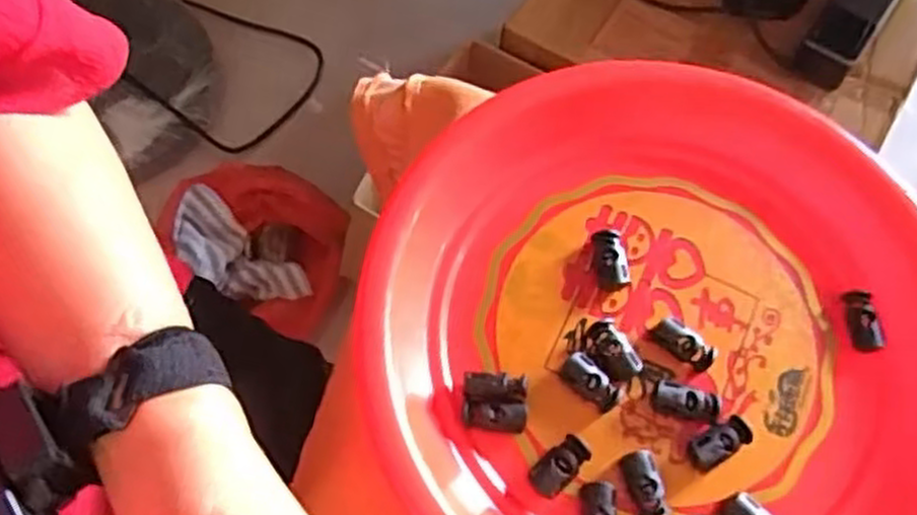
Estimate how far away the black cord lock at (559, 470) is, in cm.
33.3
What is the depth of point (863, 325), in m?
0.35
